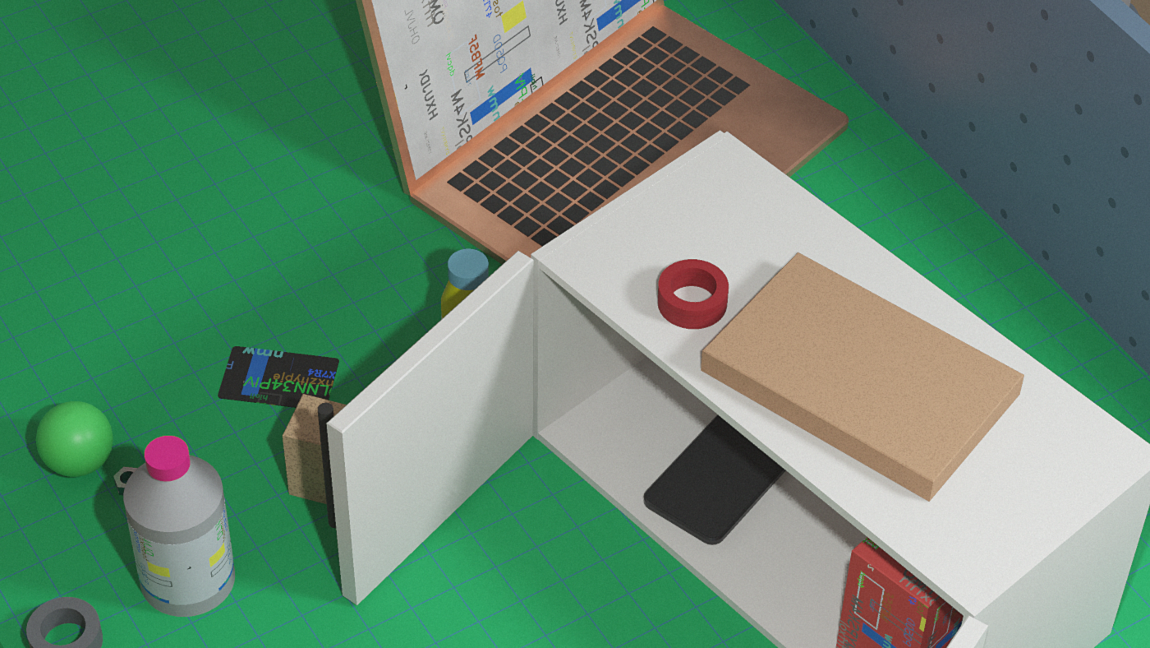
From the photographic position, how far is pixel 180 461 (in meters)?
1.733

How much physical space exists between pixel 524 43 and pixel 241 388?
396 mm

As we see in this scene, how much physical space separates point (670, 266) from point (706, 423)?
0.218 m

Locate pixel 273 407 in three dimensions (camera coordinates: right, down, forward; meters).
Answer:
(-0.234, 0.065, 1.956)

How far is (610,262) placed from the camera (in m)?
1.788

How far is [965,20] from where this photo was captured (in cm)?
201.9

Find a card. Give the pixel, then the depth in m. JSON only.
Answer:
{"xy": [276, 377], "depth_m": 1.975}

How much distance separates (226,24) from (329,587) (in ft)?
2.047

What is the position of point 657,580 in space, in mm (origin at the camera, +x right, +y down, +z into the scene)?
(61, 188, 1853)

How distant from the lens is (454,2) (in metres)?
2.053

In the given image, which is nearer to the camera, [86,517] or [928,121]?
[86,517]

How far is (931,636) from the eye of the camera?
1722 millimetres

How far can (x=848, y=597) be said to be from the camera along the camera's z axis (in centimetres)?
175.0

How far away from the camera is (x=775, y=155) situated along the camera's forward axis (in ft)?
6.989

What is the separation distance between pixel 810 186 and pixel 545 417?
35.0 centimetres

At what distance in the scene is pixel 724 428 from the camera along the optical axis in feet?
6.326

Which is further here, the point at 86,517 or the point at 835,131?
the point at 835,131

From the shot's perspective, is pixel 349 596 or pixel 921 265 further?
pixel 921 265
